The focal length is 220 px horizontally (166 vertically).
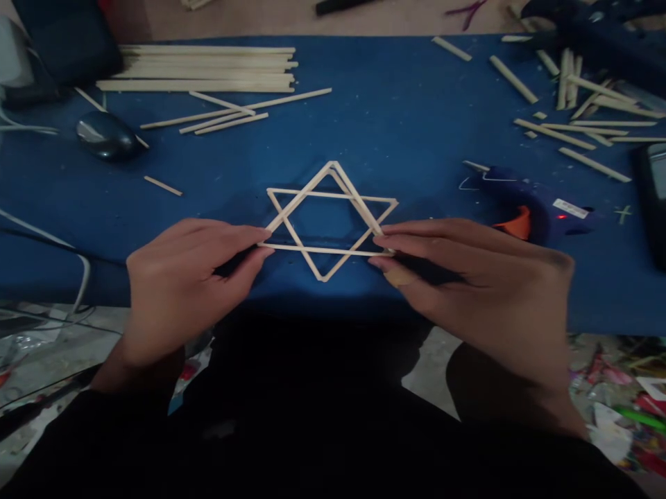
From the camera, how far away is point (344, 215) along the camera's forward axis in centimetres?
21.9

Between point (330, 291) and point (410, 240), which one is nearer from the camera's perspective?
point (410, 240)

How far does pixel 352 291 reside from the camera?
223 mm

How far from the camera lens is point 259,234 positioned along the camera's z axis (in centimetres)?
17.1

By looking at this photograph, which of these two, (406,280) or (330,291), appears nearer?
(406,280)

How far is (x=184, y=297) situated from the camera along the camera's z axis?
0.12 meters

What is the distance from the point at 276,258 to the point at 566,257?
18.4cm

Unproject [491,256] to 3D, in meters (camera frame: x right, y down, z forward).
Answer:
(0.088, 0.005, 0.155)

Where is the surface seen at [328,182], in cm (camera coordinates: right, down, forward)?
(-0.6, -8.5, 21.8)

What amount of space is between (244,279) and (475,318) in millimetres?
158

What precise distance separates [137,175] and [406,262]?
27.5 centimetres

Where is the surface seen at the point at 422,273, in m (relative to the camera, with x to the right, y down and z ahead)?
(0.067, 0.025, 0.198)

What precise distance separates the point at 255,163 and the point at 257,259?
0.417ft

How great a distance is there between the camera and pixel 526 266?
0.15 m

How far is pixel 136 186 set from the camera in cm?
18.2

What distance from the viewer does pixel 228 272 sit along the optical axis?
0.16 meters

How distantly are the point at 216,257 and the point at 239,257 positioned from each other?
4.3cm

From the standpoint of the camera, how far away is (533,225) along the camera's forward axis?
241mm

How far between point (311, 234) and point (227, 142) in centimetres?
14.7

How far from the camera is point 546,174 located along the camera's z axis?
26.7 cm
